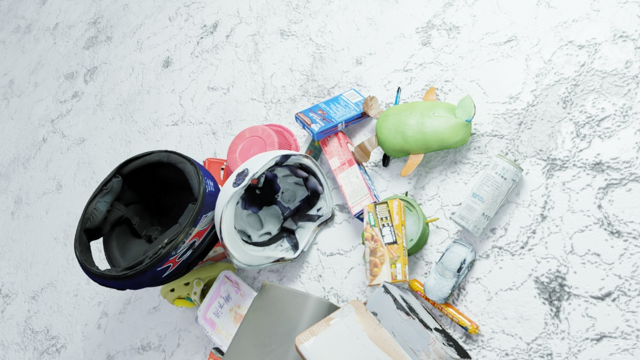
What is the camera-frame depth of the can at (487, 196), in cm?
97.7
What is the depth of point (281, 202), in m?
1.052
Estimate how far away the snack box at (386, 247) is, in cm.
100.0
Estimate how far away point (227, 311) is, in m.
1.126
